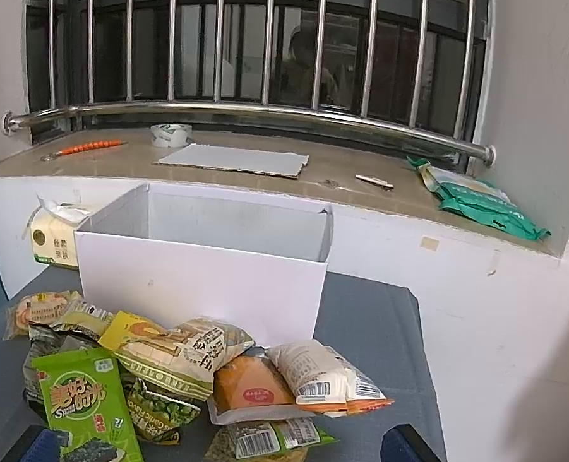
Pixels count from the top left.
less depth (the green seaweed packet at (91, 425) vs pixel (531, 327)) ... the green seaweed packet at (91, 425)
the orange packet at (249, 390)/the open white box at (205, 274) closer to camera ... the orange packet
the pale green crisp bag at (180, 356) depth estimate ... 26 cm
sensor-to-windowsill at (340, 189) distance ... 66 cm
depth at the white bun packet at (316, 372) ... 28 cm
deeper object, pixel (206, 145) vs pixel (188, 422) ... pixel (206, 145)
